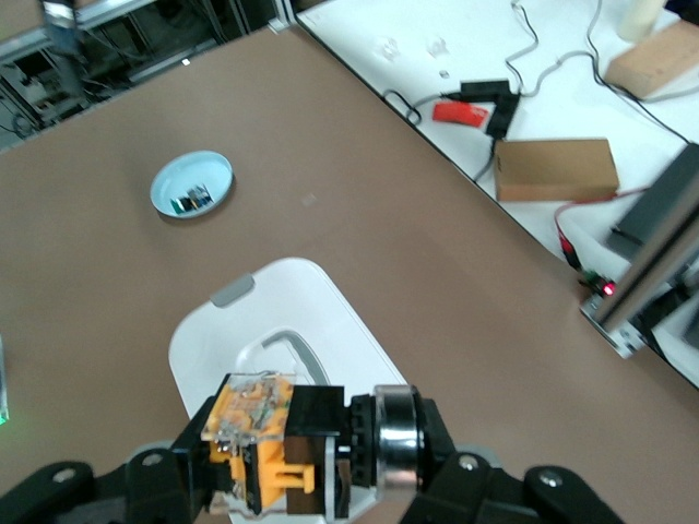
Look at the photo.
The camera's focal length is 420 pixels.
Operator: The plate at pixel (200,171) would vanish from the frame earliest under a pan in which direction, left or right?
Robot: right
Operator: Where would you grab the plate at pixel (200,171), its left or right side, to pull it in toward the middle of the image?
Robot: right
